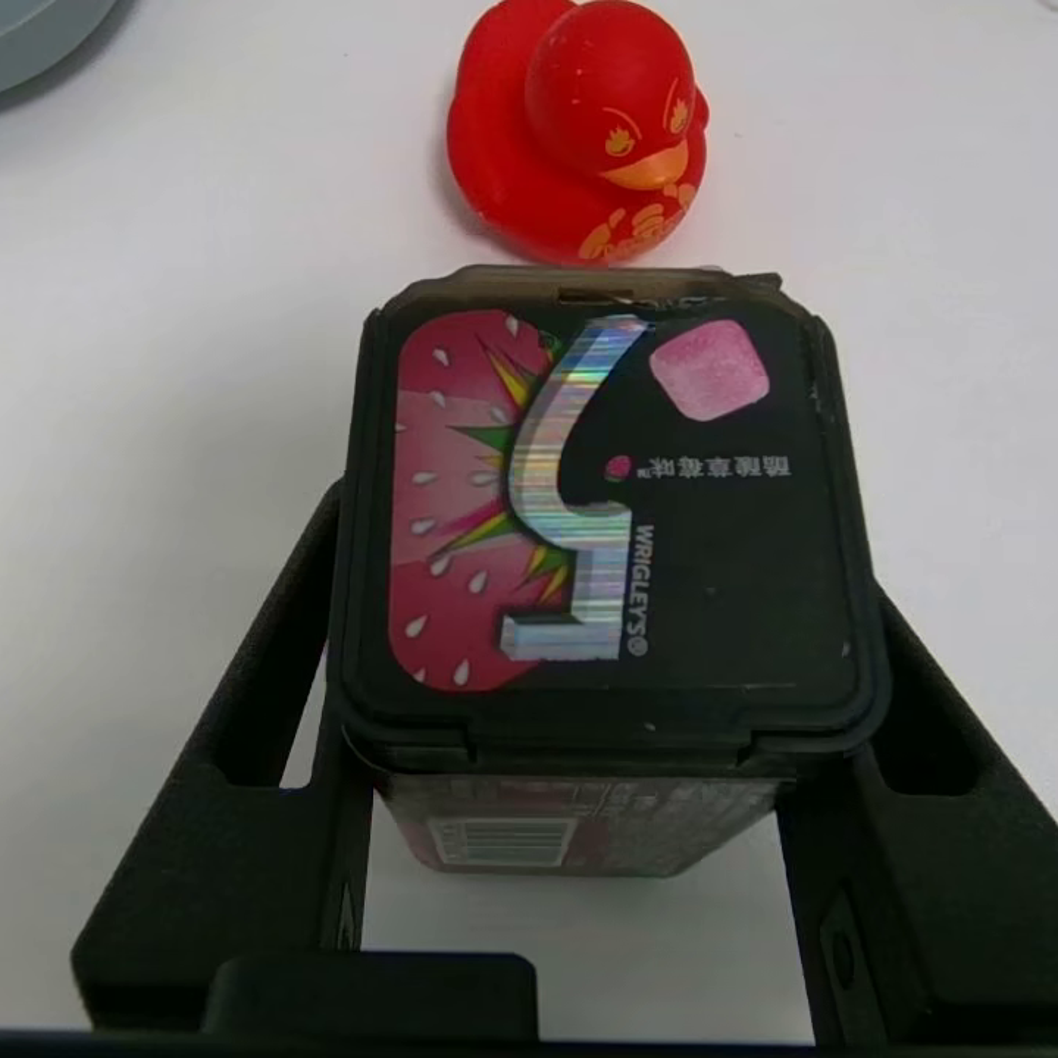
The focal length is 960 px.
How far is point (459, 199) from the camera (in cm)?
19.0
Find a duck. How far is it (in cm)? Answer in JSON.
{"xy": [581, 108], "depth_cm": 14.9}
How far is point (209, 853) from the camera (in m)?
0.08
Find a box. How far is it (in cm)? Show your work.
Position in the image: (607, 641)
Opposite edges: (337, 568), (870, 576)
Apparent size = √((870 - 337)² + (576 - 568)²) = 533 px
Physical size ≈ 4.6 cm
Distance from the camera = focal length × physical size / apparent size = 960 × 4.6 / 533 = 8.3 cm
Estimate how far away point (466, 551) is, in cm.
8.4
